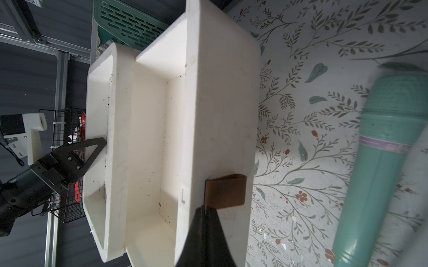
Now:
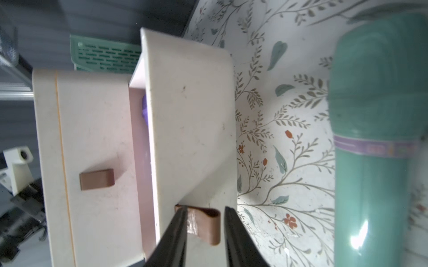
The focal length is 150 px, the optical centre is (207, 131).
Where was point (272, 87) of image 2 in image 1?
[306, 96]
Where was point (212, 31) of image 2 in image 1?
[252, 34]
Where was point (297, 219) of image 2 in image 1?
[308, 194]
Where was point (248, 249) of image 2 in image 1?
on the gripper
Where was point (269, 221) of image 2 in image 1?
[281, 197]
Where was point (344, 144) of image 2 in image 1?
[372, 142]
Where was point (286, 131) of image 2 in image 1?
[312, 131]
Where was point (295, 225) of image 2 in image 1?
[305, 199]
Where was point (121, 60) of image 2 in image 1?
[143, 32]
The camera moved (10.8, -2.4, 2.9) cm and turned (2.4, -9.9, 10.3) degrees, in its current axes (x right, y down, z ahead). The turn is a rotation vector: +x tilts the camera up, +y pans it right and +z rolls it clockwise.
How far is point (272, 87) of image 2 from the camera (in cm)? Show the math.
Match in image 1: (306, 96)
Lens distortion: small
Without the rotation = (306, 96) rotated by (-2.4, 9.9, -10.3) degrees = (338, 76)
Disparity in x = 338 - 272 = 66 px
Pixels from centre = 338 - 207 = 131 px
Depth = (focal length × move right - pixels from centre × move ahead) / disparity = (150 × 10.8 - 131 × 2.9) / 66 = (1620 - 379.9) / 66 = 1240.1 / 66 = 18.8 cm
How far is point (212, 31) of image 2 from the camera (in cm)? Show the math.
Match in image 1: (252, 34)
Lens distortion: small, but non-square pixels can throw off triangulation
Estimated depth ≈ 29.1 cm
